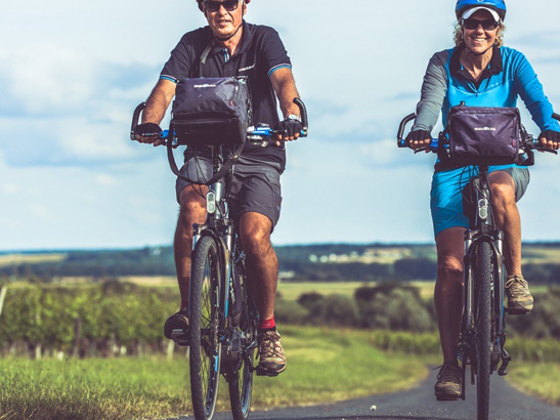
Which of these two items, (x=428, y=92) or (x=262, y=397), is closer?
(x=428, y=92)

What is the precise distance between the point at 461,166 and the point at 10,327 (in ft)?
115

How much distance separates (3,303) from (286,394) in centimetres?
2331

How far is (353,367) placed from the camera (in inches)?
2172

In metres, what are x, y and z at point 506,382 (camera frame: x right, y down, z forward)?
(11.84, 9.03, 53.82)

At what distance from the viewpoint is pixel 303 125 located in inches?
247

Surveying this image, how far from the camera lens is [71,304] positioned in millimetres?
42929

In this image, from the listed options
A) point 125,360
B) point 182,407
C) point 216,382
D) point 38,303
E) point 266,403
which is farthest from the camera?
point 38,303

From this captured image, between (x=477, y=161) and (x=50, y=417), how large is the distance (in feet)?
10.1

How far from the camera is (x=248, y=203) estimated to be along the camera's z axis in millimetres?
6451

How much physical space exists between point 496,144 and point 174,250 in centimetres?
210

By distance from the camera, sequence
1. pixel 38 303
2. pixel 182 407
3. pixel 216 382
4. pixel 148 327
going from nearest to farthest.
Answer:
1. pixel 216 382
2. pixel 182 407
3. pixel 38 303
4. pixel 148 327

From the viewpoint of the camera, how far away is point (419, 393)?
3370cm

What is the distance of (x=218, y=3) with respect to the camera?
6.62 metres

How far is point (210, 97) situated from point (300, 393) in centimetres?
1386

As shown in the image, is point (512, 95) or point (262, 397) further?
point (262, 397)

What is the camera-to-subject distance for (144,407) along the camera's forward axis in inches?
299

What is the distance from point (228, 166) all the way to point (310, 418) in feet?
6.18

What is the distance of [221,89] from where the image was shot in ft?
19.6

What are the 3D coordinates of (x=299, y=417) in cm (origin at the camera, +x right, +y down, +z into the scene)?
(14, 147, 727)

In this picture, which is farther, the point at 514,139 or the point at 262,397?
the point at 262,397

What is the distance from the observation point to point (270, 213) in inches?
258

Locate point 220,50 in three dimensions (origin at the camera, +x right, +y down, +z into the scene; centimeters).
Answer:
(-39, -105, 675)
